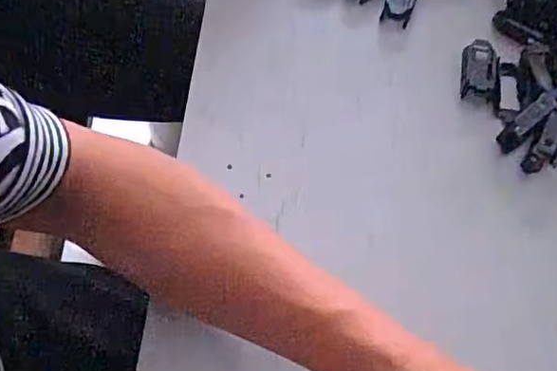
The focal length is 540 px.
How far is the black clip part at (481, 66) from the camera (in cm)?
39.4
